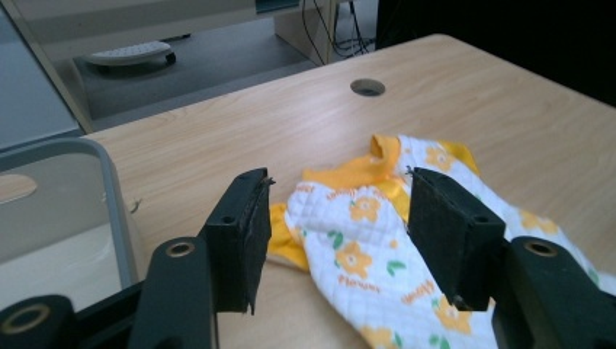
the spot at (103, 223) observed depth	272mm
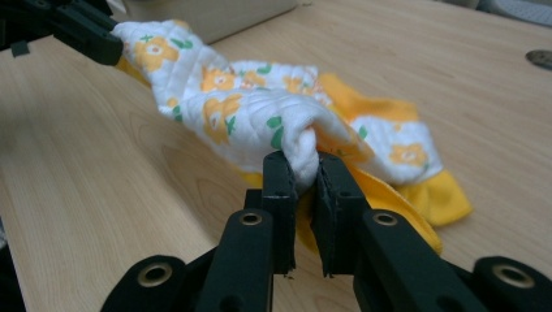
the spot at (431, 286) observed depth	49mm
